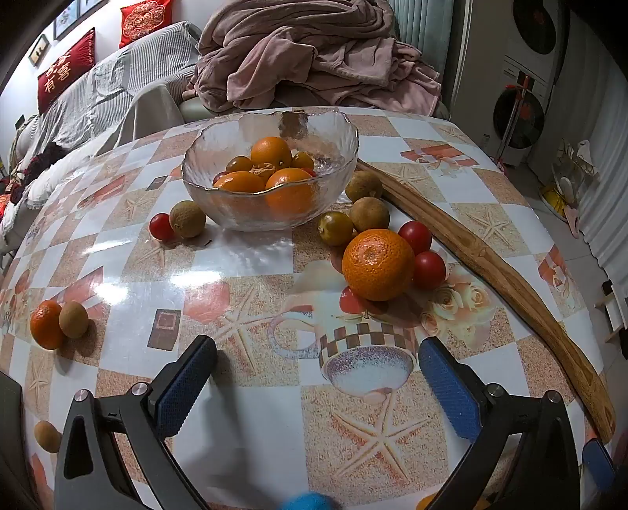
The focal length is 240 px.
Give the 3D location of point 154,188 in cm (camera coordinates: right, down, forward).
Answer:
(-16.9, -8.3, 20.2)

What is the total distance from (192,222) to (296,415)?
133 mm

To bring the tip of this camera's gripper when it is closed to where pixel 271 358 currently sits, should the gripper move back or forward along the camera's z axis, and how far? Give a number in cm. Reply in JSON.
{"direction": "back", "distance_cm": 2.0}

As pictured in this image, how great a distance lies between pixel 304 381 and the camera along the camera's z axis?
0.105 metres

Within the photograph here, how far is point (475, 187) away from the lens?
7.76 inches

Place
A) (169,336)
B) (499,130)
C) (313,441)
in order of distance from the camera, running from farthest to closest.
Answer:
(499,130) → (169,336) → (313,441)

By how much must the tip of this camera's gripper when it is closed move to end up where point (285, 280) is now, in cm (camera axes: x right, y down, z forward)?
(-1.8, -2.8, 0.7)

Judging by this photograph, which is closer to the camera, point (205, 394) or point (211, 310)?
point (205, 394)

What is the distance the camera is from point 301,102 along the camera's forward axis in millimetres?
607

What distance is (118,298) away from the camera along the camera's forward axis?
5.01 inches

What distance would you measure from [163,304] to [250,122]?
0.167 metres

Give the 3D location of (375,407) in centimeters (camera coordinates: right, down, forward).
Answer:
(2.7, 6.4, 9.6)

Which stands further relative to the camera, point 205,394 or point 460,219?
point 460,219

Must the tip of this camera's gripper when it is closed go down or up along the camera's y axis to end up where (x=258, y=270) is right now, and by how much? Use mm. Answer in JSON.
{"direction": "up", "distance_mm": 33}

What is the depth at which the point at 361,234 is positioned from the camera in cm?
12.1

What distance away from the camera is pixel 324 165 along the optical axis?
0.617 ft

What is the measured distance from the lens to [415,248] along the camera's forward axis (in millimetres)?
131

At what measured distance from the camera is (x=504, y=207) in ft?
0.593

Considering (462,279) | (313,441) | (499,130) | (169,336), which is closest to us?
(313,441)

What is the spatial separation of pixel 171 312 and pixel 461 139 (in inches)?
15.23

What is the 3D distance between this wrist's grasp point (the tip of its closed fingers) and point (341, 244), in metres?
0.053

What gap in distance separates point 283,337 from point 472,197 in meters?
0.205

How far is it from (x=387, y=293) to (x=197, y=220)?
0.129m

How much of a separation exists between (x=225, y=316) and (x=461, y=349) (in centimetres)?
13.1

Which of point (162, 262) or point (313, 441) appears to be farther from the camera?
point (162, 262)

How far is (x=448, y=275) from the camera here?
0.139m

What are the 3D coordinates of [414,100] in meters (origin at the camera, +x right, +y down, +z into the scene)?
(0.287, -0.495, 0.545)
